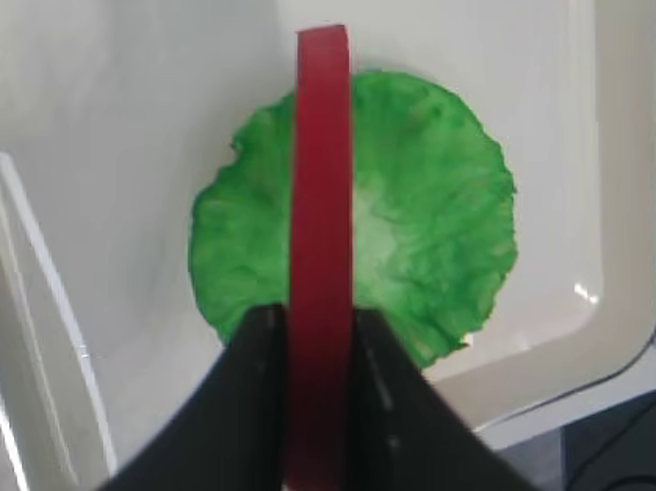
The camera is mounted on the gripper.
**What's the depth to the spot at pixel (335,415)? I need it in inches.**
4.1

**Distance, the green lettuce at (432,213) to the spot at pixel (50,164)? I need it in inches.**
5.1

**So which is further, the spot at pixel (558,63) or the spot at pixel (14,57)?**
spot at pixel (558,63)

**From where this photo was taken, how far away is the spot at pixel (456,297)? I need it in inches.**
11.3

